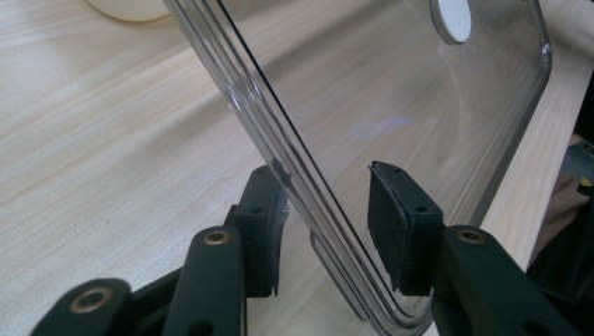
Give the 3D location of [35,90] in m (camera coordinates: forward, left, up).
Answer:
(0.141, 0.122, 0.036)

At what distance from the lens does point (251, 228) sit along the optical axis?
7.3 centimetres

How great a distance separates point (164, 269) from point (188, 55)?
0.12 metres

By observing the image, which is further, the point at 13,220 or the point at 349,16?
the point at 349,16

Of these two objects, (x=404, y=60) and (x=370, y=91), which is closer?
(x=370, y=91)

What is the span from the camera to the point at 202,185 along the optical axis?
141 mm

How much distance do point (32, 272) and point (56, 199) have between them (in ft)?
0.09

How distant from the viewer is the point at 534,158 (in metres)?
0.21

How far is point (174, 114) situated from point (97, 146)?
1.48 inches

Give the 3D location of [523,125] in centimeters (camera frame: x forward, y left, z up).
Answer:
(23.1, -17.3, 3.3)

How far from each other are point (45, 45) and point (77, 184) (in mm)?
82

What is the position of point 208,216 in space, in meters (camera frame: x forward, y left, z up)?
(0.135, 0.040, -0.021)

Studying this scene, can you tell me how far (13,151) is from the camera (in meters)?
0.13

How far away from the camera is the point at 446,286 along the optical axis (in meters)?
0.07

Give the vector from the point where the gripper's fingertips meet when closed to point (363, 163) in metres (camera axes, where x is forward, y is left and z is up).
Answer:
(0.058, -0.028, 0.010)

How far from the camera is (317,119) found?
7.01 inches

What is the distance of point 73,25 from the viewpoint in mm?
163

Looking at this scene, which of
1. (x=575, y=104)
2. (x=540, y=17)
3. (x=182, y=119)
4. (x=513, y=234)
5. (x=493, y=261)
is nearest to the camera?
(x=493, y=261)

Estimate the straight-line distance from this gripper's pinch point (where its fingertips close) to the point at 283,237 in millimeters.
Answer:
39

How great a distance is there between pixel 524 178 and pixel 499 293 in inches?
7.44

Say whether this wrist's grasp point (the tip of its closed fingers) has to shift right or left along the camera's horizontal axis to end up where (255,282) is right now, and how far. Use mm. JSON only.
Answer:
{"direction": "left", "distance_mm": 20}

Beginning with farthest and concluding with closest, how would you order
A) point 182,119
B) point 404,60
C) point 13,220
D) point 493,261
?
point 404,60
point 182,119
point 13,220
point 493,261

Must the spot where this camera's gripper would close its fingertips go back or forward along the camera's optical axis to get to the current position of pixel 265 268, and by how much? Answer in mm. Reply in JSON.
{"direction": "back", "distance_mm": 40}

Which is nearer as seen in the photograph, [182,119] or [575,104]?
[182,119]

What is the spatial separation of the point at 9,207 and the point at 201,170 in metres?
0.07

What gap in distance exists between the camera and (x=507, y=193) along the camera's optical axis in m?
0.19

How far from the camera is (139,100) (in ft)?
0.50
